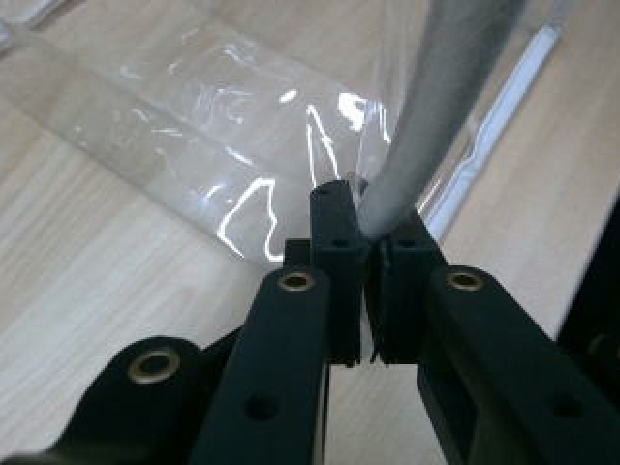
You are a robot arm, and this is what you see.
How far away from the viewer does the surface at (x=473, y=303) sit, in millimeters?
72 millimeters
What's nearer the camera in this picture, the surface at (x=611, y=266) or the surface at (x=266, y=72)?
the surface at (x=611, y=266)
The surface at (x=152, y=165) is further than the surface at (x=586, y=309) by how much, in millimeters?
33 millimeters
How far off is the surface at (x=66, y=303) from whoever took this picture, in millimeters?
168 millimeters
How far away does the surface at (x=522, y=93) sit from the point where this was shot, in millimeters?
205 millimeters
